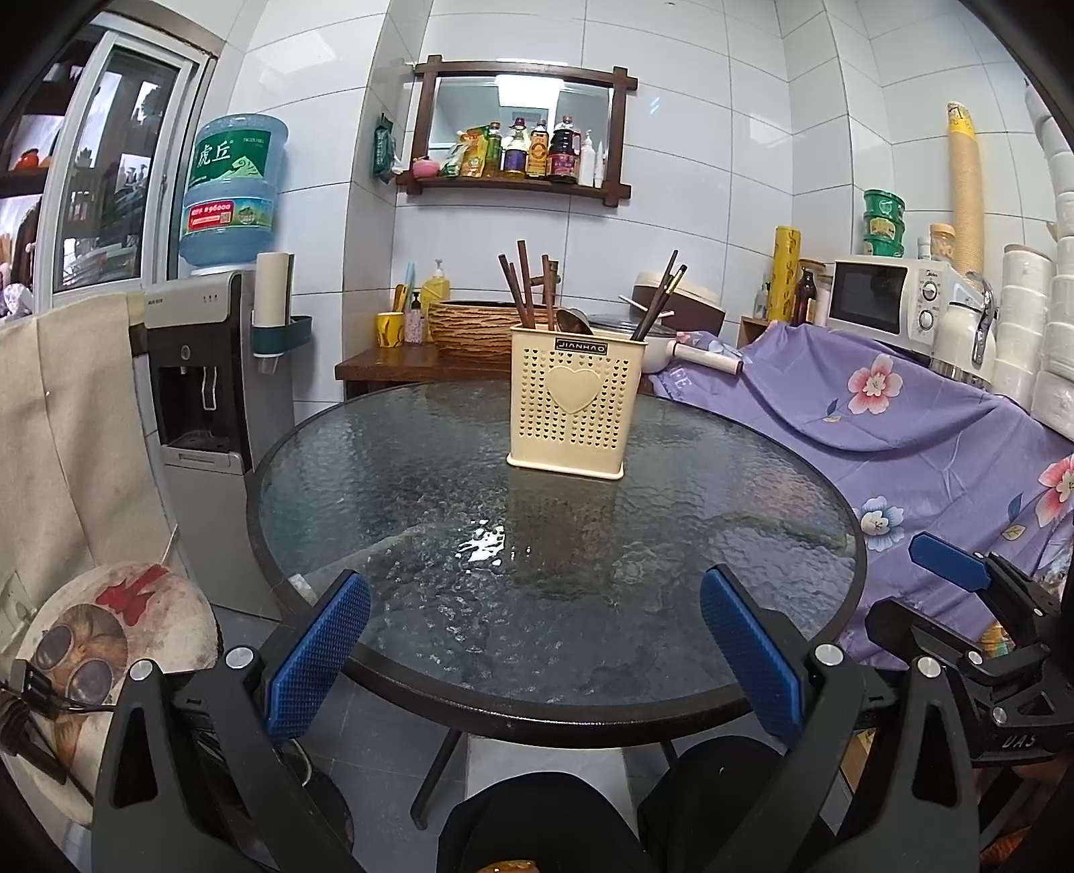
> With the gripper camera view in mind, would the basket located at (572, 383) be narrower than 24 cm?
Yes
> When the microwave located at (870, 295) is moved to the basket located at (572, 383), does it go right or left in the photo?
Left
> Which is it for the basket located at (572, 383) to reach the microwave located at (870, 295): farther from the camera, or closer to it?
Farther
